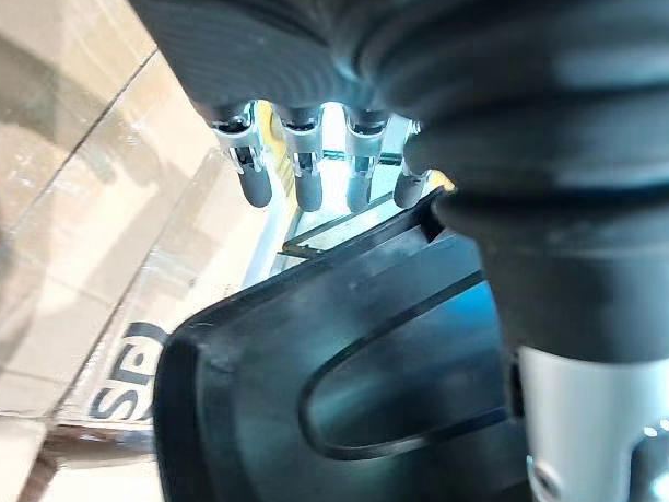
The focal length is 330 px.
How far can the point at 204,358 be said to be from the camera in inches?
6.67

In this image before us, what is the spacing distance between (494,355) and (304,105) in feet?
0.498

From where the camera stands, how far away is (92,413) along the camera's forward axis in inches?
8.27

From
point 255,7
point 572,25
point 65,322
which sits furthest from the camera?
point 65,322

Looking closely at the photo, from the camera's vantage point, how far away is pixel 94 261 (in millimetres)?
197

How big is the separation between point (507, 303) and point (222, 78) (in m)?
0.088

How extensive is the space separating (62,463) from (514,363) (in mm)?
253

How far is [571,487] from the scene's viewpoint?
5.9cm

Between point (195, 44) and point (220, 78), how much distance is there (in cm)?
1.2

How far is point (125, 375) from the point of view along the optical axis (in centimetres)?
23.0

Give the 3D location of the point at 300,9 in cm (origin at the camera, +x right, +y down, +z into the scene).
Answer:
(-0.6, -4.5, 6.3)

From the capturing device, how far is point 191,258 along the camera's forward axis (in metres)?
0.280

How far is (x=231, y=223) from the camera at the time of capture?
325 mm

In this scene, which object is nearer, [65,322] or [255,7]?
[255,7]

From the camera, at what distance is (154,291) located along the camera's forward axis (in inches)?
9.67

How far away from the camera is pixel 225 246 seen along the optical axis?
32.4cm

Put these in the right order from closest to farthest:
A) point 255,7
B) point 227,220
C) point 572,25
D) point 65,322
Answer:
point 572,25
point 255,7
point 65,322
point 227,220

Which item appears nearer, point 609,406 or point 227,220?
point 609,406

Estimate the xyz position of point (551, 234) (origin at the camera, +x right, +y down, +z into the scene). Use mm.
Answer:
(33, -2, 49)

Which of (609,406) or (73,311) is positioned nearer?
(609,406)

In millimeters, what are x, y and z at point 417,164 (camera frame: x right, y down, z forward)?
(18, -19, 73)

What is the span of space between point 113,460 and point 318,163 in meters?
0.238

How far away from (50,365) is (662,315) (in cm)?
25.0
